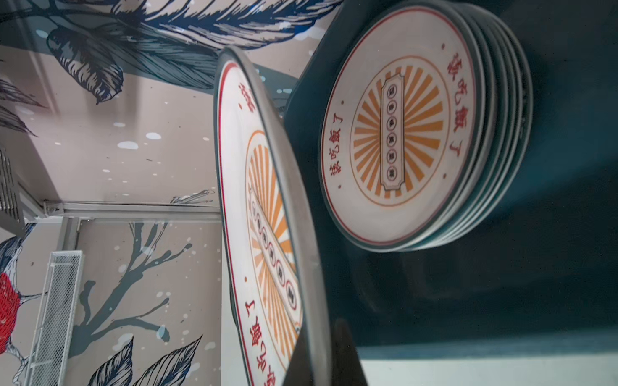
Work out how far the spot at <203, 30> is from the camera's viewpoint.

about 296 millimeters

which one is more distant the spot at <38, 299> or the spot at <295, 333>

the spot at <38, 299>

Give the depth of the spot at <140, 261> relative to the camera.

about 804 millimeters

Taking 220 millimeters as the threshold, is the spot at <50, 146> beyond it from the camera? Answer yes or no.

yes

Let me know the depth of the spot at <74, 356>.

about 702 millimeters

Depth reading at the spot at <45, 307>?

about 659 millimeters

